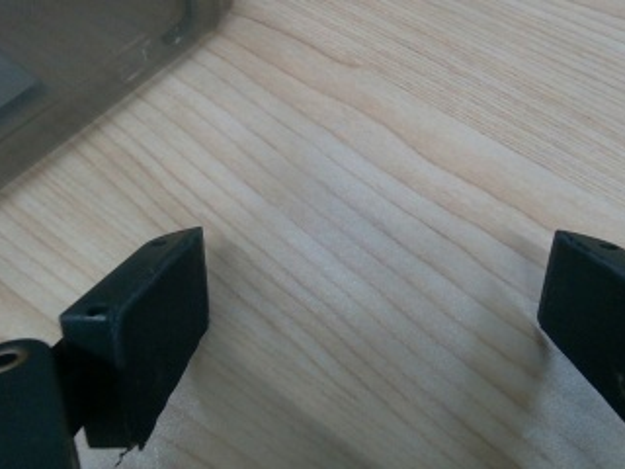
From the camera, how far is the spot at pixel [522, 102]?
Roughly 14 centimeters.
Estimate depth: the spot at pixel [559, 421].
Roughly 9 centimeters.
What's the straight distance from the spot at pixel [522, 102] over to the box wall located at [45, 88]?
Roughly 15 centimeters.
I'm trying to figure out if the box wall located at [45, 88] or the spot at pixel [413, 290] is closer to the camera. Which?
The spot at pixel [413, 290].
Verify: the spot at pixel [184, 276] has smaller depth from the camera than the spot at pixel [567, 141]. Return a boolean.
True
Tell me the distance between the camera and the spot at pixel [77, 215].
Roughly 12 centimeters.
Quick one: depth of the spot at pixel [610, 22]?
Roughly 15 centimeters.
